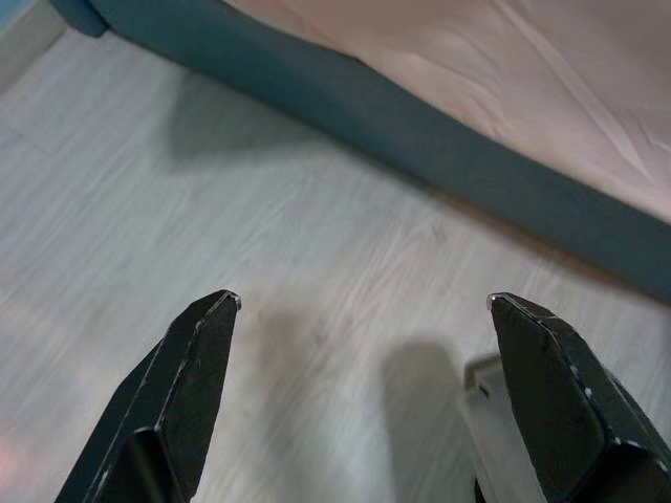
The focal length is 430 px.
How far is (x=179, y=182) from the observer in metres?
0.696

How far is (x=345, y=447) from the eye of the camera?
0.523 meters

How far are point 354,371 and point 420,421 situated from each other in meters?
0.101

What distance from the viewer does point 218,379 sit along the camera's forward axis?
0.095 meters

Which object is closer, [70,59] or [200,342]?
[200,342]

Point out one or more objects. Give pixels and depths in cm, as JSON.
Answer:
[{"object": "wooden floor", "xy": [211, 210], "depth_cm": 66.7}]

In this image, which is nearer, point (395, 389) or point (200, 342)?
point (200, 342)

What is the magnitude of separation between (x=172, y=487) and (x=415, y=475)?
1.633 feet

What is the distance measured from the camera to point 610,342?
0.523 metres

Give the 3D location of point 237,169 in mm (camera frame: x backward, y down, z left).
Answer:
(-696, -134, 163)

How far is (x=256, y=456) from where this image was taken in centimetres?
53.2

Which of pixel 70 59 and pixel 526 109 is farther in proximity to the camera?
pixel 70 59

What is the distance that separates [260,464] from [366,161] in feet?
1.482

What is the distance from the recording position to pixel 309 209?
0.650 m

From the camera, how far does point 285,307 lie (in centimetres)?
59.8

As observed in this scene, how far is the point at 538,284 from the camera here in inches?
22.01

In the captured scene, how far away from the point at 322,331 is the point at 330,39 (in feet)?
1.169

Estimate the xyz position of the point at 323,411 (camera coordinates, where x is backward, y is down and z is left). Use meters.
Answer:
(-0.542, 0.204, 0.018)
